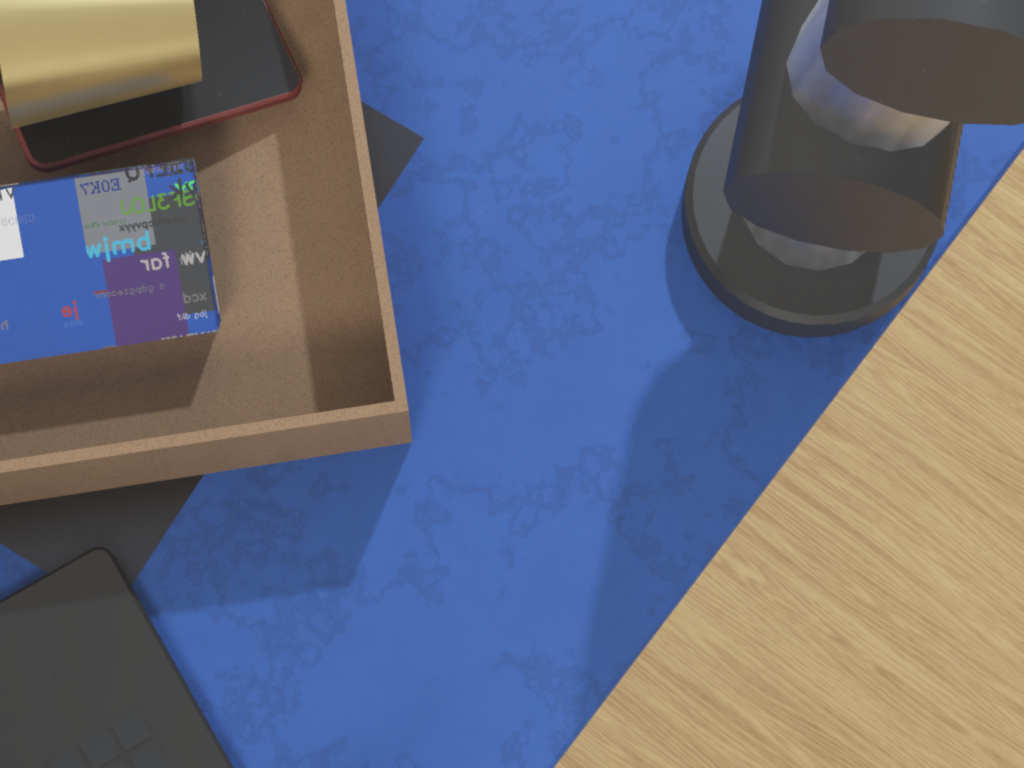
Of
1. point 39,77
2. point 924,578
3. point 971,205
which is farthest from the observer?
point 924,578

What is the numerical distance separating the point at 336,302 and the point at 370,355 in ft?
0.12

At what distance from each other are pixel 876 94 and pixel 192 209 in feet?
1.41

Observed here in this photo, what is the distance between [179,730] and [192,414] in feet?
0.56

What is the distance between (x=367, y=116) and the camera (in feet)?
4.74

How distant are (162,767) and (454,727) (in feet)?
0.51

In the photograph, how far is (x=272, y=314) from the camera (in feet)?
4.63

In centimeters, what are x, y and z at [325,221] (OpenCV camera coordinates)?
(-10.3, -9.0, 142.6)

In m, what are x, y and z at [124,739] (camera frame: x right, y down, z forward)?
(-0.202, 0.185, 1.347)

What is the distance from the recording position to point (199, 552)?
1384mm

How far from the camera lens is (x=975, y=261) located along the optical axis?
217.0 cm

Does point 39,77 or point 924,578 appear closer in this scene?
point 39,77

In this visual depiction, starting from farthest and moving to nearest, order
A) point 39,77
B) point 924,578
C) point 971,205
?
point 924,578
point 971,205
point 39,77

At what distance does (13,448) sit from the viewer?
54.85 inches

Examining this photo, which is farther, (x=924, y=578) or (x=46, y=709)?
(x=924, y=578)

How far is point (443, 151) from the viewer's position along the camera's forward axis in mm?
1440

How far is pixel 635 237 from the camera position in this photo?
4.690 feet

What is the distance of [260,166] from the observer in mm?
1433

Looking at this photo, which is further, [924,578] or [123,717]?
[924,578]

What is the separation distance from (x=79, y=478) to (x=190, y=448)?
0.225 ft

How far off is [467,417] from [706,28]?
0.862 feet

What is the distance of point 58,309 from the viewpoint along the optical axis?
4.484ft

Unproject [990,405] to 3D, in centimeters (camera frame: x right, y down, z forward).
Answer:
(39.6, 1.8, 214.0)
